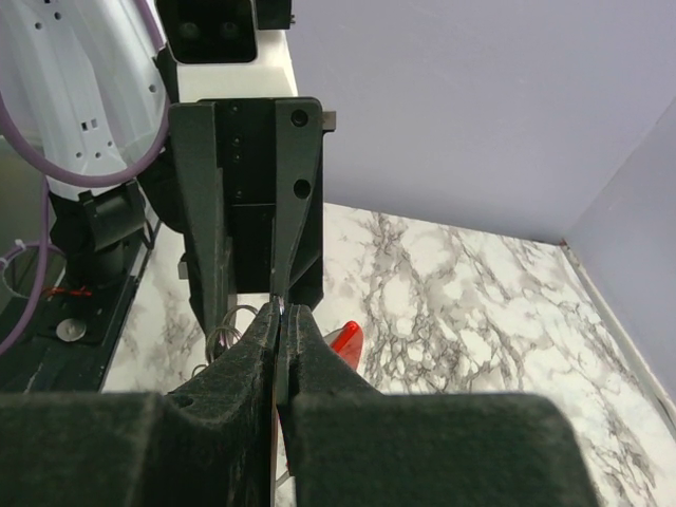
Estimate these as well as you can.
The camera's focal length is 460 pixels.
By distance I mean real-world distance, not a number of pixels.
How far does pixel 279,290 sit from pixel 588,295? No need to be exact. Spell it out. seventy-six centimetres
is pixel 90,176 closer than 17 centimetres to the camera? no
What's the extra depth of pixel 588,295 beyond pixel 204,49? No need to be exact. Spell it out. fifty-nine centimetres
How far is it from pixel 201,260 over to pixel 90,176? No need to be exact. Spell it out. twenty-eight centimetres
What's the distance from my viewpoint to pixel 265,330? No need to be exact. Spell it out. twelve centimetres
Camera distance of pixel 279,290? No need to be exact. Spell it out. eighteen centimetres
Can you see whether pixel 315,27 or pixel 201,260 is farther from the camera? pixel 315,27
